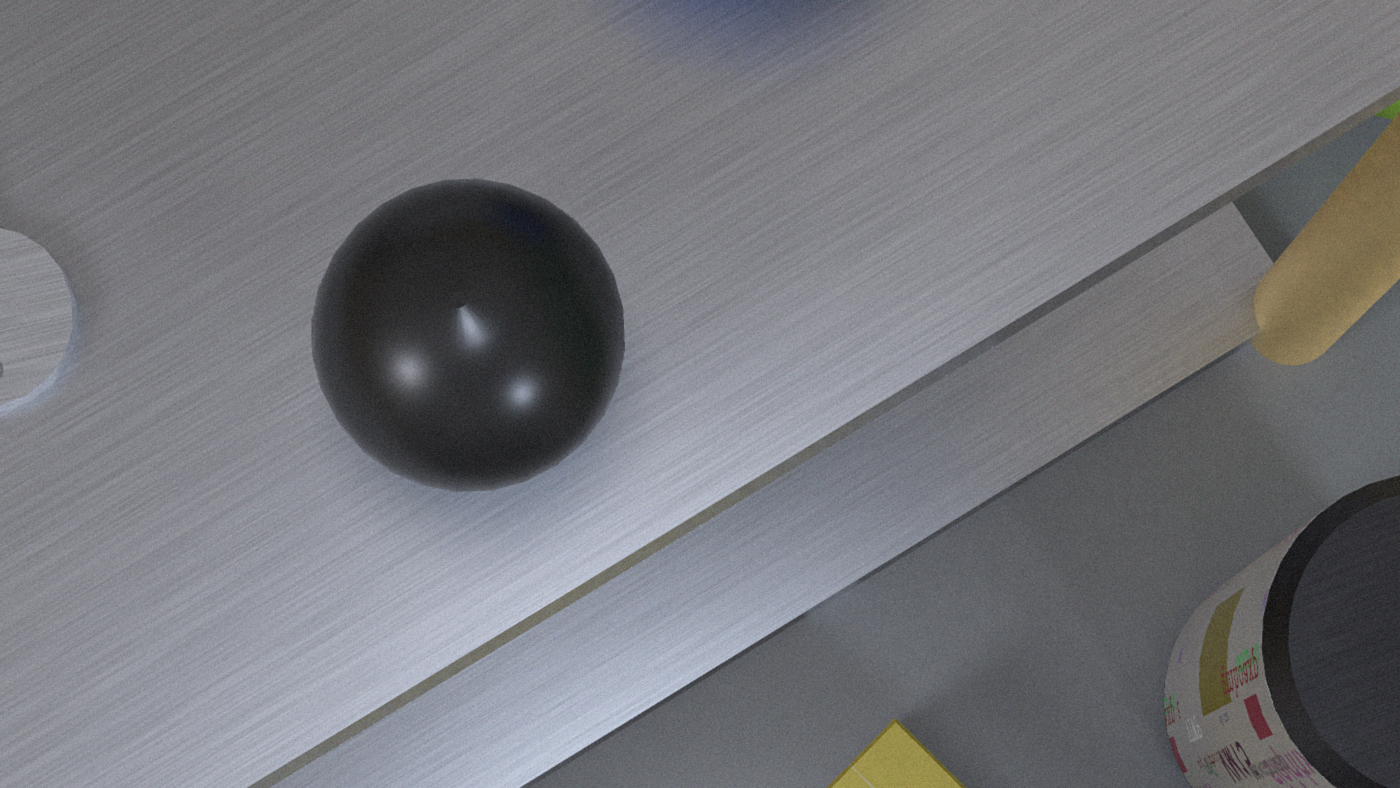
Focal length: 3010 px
farther from camera: the spot at <1035, 15> than the spot at <910, 782>? Write 1 for yes and 0 for no. 0
I'd like the distance from the camera to the spot at <686, 489>. Use mm. A rough figure will do. The camera is separated from the spot at <686, 489> by 430 mm.
Looking at this photo, is the spot at <1309, 249> or the ball at <468, 335> farther from where the picture was taken? Between the spot at <1309, 249> and the ball at <468, 335>, the object deeper in the scene is the spot at <1309, 249>.
Can you tell how far the spot at <1299, 169> is from the camera (mm)? A rough figure will do. The camera depth at the spot at <1299, 169> is 703 mm.
